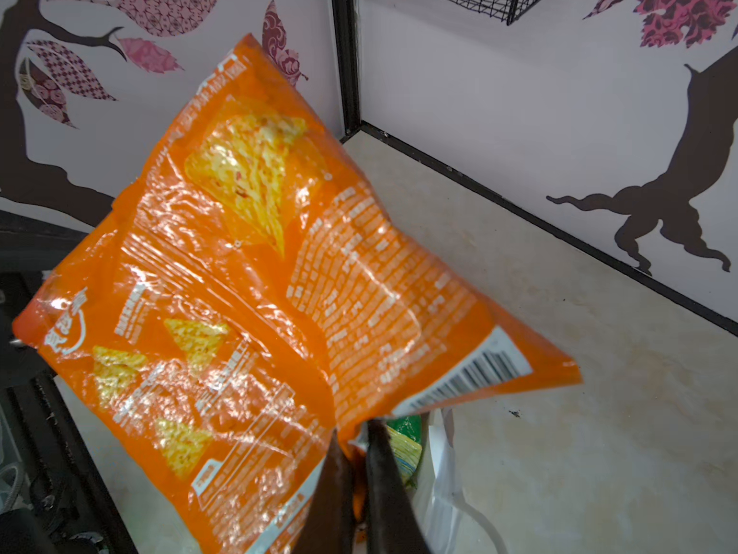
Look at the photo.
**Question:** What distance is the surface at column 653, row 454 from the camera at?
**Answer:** Around 41.5 centimetres

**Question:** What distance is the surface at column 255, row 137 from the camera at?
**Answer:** Around 8.6 centimetres

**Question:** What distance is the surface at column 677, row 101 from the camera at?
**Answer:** Around 39.8 centimetres

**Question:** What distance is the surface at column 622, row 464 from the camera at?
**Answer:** Around 41.0 centimetres

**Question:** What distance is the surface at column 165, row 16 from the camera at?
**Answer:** Around 39.8 centimetres

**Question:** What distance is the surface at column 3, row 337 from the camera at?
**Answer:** Around 13.9 centimetres

